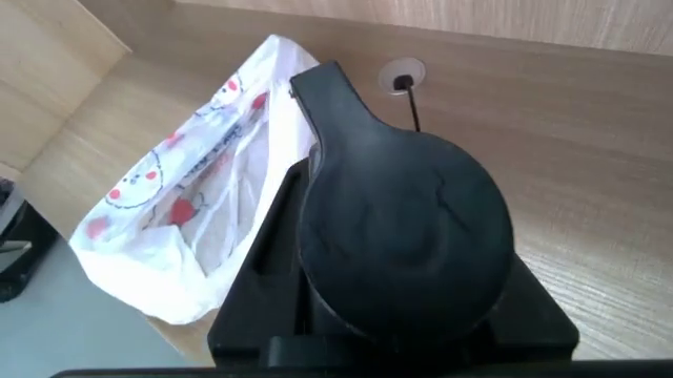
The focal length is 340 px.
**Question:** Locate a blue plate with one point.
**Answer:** Not in view

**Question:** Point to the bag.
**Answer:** (180, 200)

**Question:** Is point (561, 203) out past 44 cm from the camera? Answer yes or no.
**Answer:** No

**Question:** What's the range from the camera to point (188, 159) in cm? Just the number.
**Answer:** 42.6

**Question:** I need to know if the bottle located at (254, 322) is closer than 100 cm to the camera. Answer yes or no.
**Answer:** No bottle visible

